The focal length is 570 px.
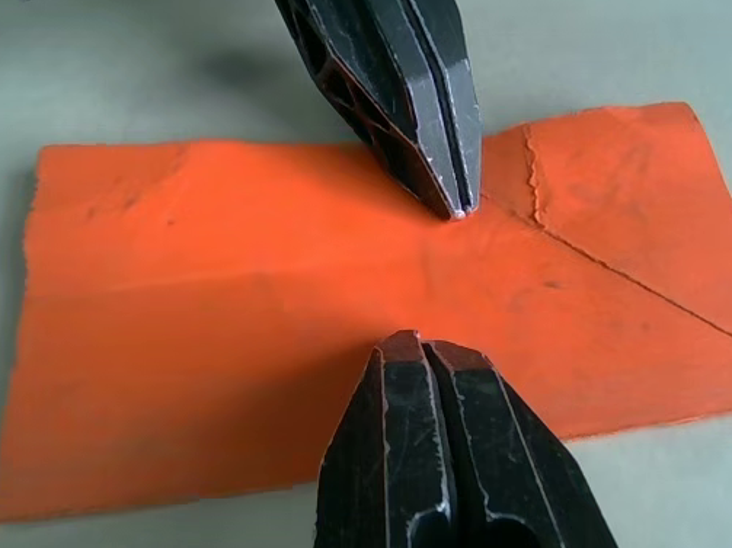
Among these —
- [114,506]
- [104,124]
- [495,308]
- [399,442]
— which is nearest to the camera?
[399,442]

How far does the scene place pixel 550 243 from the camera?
0.395 feet

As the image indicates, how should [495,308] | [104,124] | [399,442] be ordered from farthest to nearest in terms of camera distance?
[104,124] > [495,308] > [399,442]

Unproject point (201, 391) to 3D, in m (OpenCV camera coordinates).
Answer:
(-0.029, 0.021, 0.101)

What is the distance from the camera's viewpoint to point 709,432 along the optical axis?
0.10 m

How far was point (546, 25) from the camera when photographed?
165mm

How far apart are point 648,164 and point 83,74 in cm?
14.0

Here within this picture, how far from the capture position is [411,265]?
0.388ft

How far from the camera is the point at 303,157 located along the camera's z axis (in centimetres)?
13.0

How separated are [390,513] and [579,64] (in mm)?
141

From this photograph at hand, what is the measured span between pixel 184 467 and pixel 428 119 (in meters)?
0.08

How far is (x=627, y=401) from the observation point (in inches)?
3.99

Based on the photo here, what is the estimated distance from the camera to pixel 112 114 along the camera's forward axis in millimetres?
140

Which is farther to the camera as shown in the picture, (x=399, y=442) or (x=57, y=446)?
(x=57, y=446)

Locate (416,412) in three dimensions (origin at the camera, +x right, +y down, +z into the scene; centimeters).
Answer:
(0.6, 1.7, 7.0)

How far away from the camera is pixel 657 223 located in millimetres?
122

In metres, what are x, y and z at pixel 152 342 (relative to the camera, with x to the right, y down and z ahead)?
(-0.039, 0.013, 0.106)

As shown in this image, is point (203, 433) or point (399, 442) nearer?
point (399, 442)

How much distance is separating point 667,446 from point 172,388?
0.09 meters

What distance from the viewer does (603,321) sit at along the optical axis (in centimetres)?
11.0

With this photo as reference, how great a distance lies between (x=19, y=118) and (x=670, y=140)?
155mm

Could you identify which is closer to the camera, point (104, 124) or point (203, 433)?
point (203, 433)

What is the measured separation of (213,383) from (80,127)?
77 millimetres
